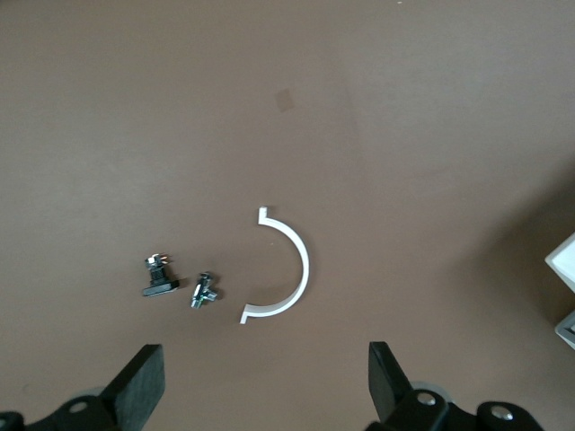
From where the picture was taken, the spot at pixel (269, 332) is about 58 cm away.
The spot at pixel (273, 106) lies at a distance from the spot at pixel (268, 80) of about 4 cm.
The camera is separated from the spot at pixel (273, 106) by 52 cm.
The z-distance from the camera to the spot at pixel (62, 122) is 54 cm.
